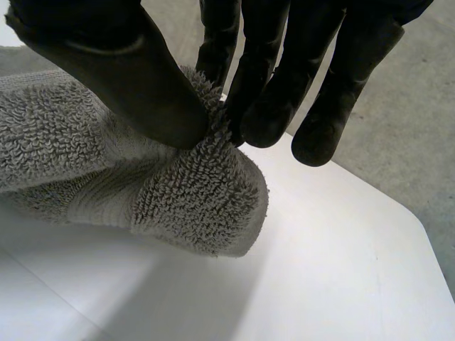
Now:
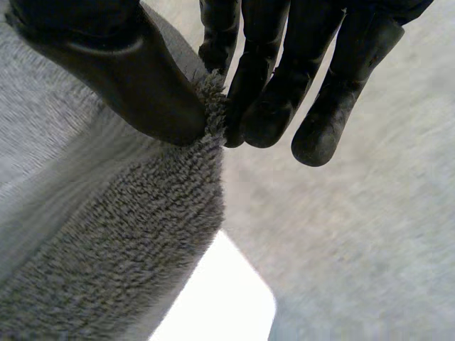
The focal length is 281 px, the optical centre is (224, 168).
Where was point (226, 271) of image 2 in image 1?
[351, 192]
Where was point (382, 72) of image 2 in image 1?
out of view
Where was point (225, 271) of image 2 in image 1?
[350, 193]
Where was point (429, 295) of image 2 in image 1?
out of view
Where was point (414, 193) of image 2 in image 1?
out of view
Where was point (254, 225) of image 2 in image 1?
[363, 132]
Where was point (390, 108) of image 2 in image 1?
out of view
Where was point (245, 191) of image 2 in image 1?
hidden
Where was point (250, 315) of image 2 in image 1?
[403, 235]
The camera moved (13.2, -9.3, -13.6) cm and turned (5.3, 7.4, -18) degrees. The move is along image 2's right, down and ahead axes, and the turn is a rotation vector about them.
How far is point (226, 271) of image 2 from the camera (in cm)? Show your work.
Match in image 1: (351, 192)
Lens distortion: small
Corrected for the turn = (351, 192) rotated by (-5.3, -7.4, 18) degrees = (295, 248)
Shift in x = 295 - 226 = 69 px
Pixels from centre = 295 - 224 = 71 px
Depth = (focal length * move right - pixels from centre * move ahead) / shift = (281 * 13.2 - 71 * (-13.6)) / 69 = (3709.2 - (-965.6)) / 69 = 4674.8 / 69 = 67.8 cm
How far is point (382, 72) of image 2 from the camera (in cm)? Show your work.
Match in image 1: out of view, so can't triangulate
Depth ~ 58.3 cm
